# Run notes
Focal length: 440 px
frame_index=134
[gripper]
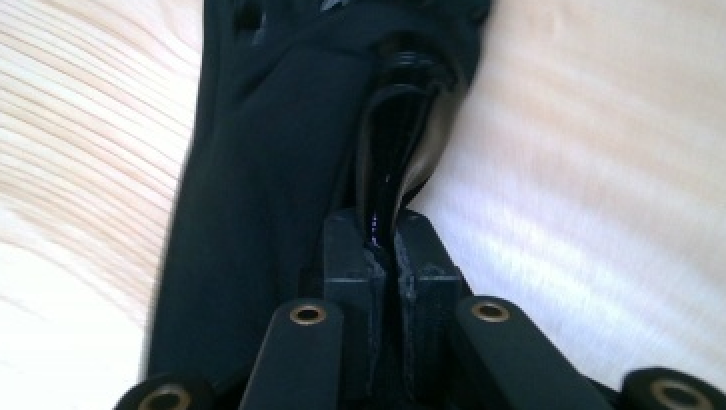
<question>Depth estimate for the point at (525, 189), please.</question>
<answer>14.3 cm</answer>
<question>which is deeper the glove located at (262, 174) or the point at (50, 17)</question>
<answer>the point at (50, 17)</answer>
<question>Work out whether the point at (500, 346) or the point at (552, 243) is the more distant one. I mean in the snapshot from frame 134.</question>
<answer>the point at (552, 243)</answer>
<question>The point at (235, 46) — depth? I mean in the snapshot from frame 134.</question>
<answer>15.0 cm</answer>
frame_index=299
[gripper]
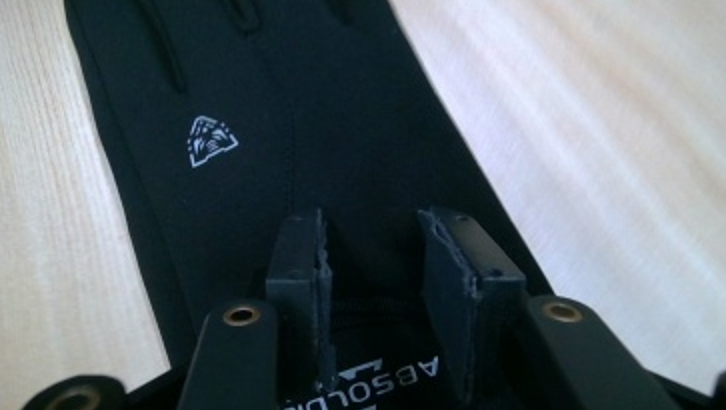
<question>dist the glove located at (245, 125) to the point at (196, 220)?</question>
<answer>3.1 cm</answer>
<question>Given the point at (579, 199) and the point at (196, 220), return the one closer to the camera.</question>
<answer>the point at (196, 220)</answer>
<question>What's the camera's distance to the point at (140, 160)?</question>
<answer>13.0 cm</answer>
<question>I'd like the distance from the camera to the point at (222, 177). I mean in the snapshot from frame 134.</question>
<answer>12.3 cm</answer>
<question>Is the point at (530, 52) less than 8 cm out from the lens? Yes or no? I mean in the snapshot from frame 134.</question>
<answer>no</answer>
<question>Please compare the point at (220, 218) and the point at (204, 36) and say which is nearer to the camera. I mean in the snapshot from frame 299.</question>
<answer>the point at (220, 218)</answer>
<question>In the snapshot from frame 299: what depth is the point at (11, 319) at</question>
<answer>13.0 cm</answer>
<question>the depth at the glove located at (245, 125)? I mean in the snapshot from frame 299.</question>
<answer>12.6 cm</answer>
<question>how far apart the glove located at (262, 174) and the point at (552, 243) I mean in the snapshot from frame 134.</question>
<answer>8.9 cm</answer>
